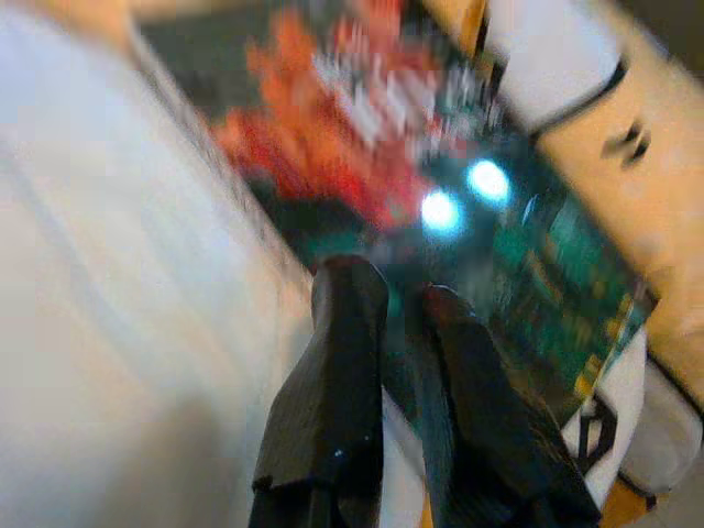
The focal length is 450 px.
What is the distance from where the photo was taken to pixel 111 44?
158 millimetres

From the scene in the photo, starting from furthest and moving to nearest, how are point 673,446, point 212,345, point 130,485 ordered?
1. point 673,446
2. point 212,345
3. point 130,485

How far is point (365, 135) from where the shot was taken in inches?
6.76

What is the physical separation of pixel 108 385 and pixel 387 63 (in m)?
0.162

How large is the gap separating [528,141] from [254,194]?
5.24 inches

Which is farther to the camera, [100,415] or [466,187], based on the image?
[466,187]

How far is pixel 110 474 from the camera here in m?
0.097

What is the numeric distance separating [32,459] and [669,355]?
26.2 cm

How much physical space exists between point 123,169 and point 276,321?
0.224ft

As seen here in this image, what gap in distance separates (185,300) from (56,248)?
3.6 cm

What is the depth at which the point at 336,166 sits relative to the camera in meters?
0.161

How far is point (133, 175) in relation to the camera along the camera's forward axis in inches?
5.53

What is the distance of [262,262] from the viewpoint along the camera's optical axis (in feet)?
0.469

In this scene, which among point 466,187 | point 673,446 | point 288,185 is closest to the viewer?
point 288,185

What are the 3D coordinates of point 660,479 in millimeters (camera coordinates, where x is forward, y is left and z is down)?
(261, -179, 127)

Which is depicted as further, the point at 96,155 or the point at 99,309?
the point at 96,155

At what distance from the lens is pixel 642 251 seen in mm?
203

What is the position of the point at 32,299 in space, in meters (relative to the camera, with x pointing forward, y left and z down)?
(0.109, 0.079, 0.009)

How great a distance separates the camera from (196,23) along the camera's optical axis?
0.166 m

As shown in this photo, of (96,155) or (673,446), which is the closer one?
(96,155)

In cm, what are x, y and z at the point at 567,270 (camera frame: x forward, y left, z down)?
(18.5, -8.8, 0.3)

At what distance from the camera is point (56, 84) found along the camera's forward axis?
0.147 m

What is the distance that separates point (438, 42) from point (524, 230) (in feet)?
0.325
